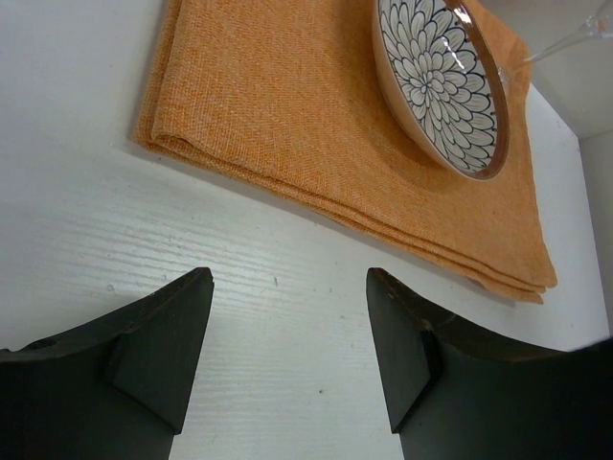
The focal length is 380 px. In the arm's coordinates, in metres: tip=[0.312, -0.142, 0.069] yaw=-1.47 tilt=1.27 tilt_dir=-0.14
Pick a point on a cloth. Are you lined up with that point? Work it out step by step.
Cloth: pixel (262, 96)
Where the gripper would land, going straight down: (221, 294)
Error right in the image ≈ 0.009 m
Error up in the image ≈ 0.115 m
Image right, in the arm's axes = (cos(yaw), sin(yaw)) = (cos(-1.47), sin(-1.47)) = (0.101, -0.995)
Image up, in the arm's axes = (-sin(yaw), cos(yaw)) = (0.995, 0.101)
Move = error right × image right + error up × image up = 0.009 × (0.101, -0.995) + 0.115 × (0.995, 0.101) = (0.115, 0.003) m
Target = tip + move = (0.312, -0.142) + (0.115, 0.003) = (0.427, -0.139) m
Length of the move = √(0.115² + 0.003²) = 0.115 m
Lined up (within 0.02 m)? 0.115 ≥ 0.02, so no
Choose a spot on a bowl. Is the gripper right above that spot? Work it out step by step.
Bowl: pixel (437, 71)
Where the gripper would land, going straight down: (221, 294)
Error right in the image ≈ 0.206 m
Error up in the image ≈ 0.235 m
Image right, in the arm's axes = (cos(yaw), sin(yaw)) = (cos(-1.47), sin(-1.47)) = (0.101, -0.995)
Image up, in the arm's axes = (-sin(yaw), cos(yaw)) = (0.995, 0.101)
Move = error right × image right + error up × image up = 0.206 × (0.101, -0.995) + 0.235 × (0.995, 0.101) = (0.255, -0.181) m
Target = tip + move = (0.312, -0.142) + (0.255, -0.181) = (0.567, -0.323) m
Length of the move = √(0.255² + (-0.181)²) = 0.313 m
Lined up (within 0.02 m)? 0.313 ≥ 0.02, so no
